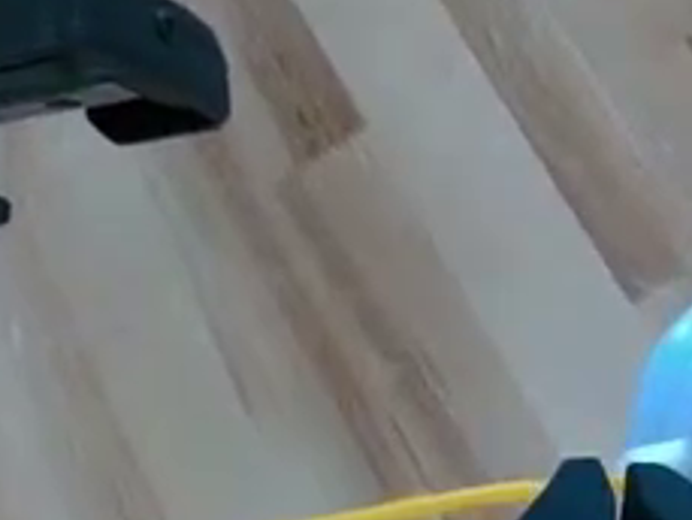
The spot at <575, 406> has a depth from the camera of 316 mm.
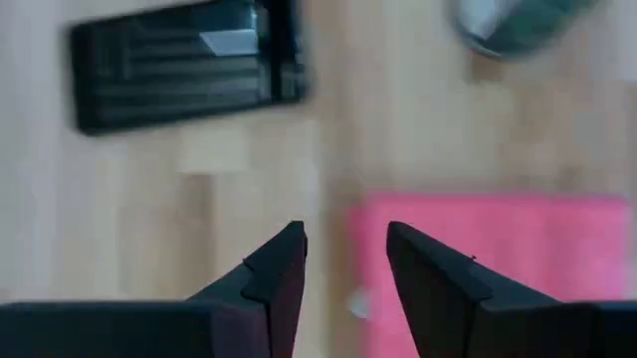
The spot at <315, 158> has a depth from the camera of 199 mm.
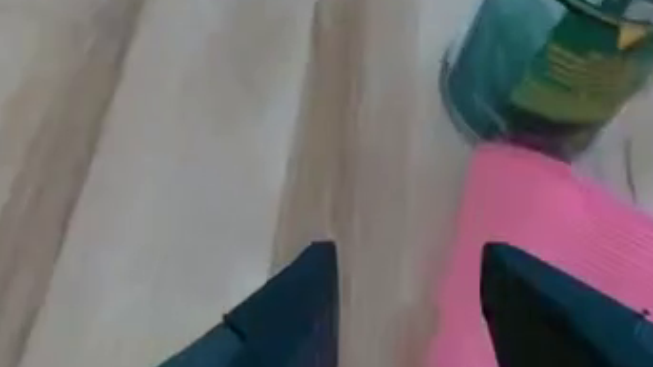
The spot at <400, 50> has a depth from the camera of 259 mm.
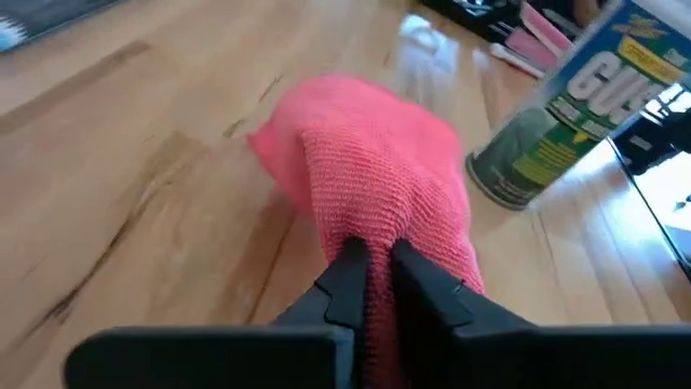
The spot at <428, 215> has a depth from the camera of 109 mm.
